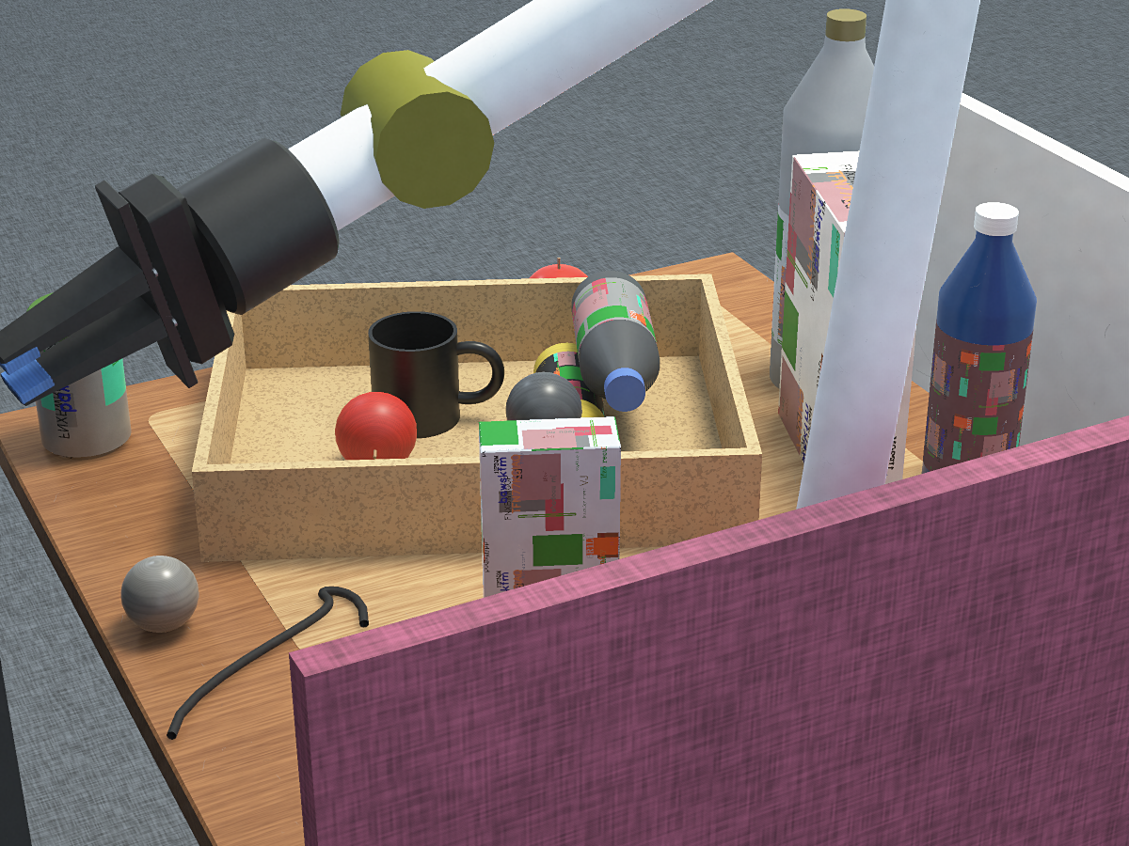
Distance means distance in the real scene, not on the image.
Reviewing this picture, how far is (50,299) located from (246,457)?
63.3 centimetres

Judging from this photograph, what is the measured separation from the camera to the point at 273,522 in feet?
4.744

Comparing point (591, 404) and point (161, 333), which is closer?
point (161, 333)

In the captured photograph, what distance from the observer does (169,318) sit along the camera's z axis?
0.984 m

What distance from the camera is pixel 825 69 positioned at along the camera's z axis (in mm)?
1555

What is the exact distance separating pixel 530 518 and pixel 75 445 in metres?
0.481

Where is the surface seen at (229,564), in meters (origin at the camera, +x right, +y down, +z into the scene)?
(-0.239, 0.101, 1.457)

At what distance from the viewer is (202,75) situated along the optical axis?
15.246ft

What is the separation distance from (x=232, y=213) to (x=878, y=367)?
0.363m

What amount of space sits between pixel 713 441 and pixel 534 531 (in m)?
0.375

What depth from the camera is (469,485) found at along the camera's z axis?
144.0 cm

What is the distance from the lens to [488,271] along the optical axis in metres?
3.728

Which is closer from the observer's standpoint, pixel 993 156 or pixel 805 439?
pixel 805 439

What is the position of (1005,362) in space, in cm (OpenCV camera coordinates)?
(31.7, -4.4, 146.9)

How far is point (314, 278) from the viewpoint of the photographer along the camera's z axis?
3701 mm

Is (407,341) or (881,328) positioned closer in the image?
(881,328)

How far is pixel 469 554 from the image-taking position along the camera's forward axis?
1.467m
